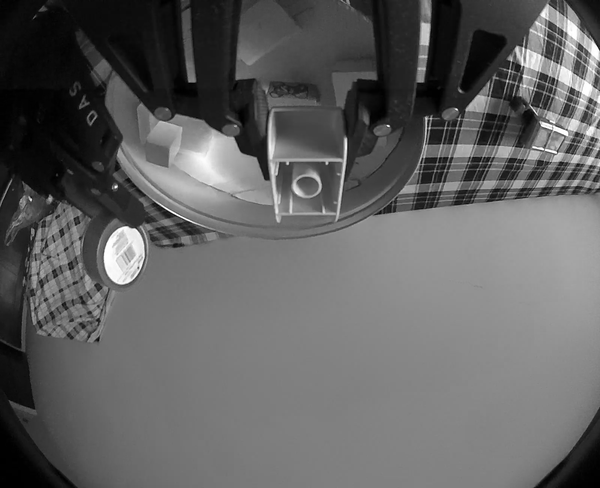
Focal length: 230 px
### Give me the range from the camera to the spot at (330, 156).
Roughly 8.7 cm.

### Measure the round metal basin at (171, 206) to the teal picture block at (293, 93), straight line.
Roughly 17.4 cm.

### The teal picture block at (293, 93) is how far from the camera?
Roughly 14.9 cm.

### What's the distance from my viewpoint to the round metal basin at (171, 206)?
Roughly 22.1 cm.

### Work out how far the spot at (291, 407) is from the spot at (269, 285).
Roughly 19.1 cm.

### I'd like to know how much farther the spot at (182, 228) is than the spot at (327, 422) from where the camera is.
Roughly 17.1 cm.

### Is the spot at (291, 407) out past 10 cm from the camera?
Yes.

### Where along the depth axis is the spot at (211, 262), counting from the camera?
Roughly 40.2 cm.

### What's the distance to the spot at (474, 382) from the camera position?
Roughly 19.3 cm.

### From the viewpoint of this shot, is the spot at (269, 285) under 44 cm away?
Yes.

